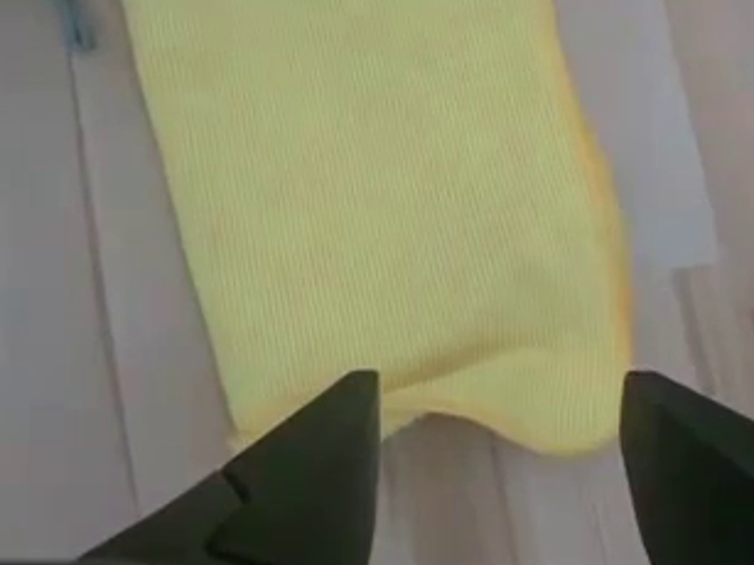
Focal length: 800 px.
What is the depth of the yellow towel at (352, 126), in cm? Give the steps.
Actual size ≈ 14.5 cm
Edges: (169, 175), (565, 71)
Size in the image = √((565 - 169)² + (175 - 71)²) = 409 px
Depth = focal length · actual size / size in the image = 800 · 14.5 / 409 = 28.4 cm
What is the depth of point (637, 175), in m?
0.292
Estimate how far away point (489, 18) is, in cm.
29.0
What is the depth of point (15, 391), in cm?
26.7
